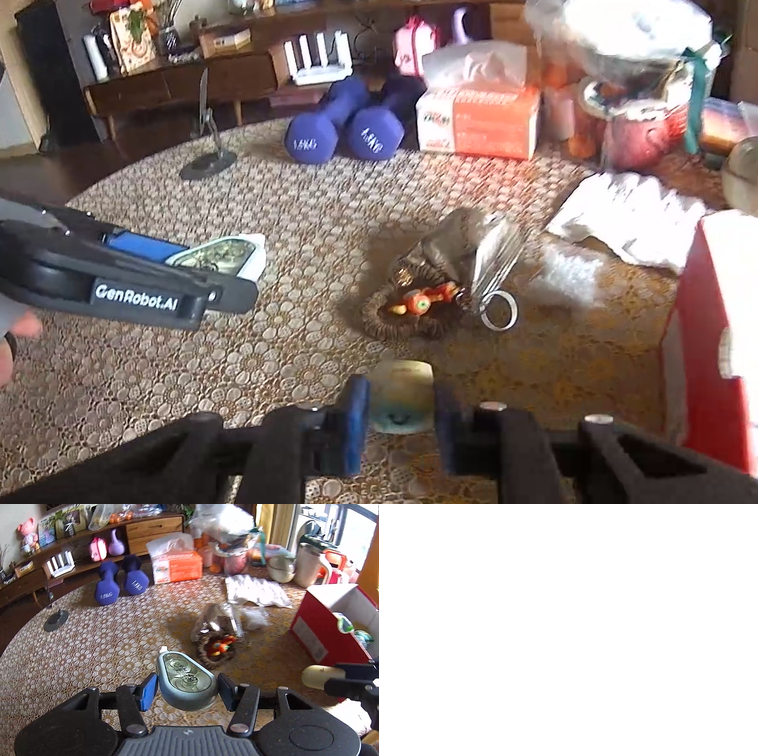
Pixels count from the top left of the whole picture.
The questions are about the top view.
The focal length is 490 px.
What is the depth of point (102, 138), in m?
2.22
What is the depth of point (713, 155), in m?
0.49
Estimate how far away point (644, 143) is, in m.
0.46
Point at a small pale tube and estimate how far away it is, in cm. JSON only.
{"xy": [402, 402], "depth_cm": 13.0}
